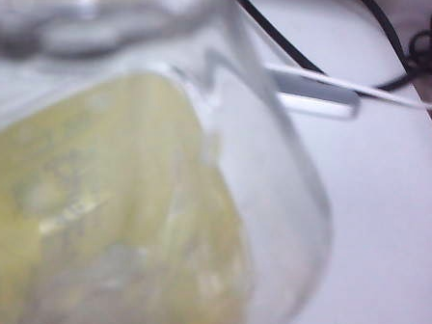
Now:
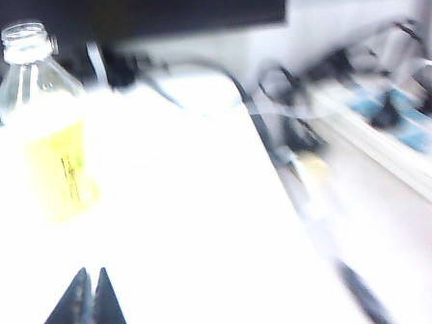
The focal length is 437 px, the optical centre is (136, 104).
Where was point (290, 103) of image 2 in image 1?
out of view
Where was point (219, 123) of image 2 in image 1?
[376, 116]
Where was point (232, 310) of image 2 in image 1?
out of view
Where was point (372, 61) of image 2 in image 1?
out of view
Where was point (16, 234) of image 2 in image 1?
out of view
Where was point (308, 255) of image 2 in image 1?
out of view
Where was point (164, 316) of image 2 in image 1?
out of view
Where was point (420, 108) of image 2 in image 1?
out of view
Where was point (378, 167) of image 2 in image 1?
out of view
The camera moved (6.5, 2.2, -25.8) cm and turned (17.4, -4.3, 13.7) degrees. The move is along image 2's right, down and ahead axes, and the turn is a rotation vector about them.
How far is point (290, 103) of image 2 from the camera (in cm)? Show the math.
Match in image 1: out of view, so can't triangulate
Depth ≈ 55.0 cm
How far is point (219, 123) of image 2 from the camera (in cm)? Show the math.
Match in image 1: (376, 116)
Lens distortion: small
With the camera's turn undone = (376, 116) rotated by (-17.4, 4.3, -13.7) degrees = (442, 188)
Shift in x = 442 - 219 = 223 px
Pixels from centre = 442 - 136 = 306 px
Depth = (focal length · move right - pixels from centre · move ahead) / shift = (437 · 6.5 - 306 · (-25.8)) / 223 = (2840.5 - (-7894.8)) / 223 = 10735.3 / 223 = 48.1 cm
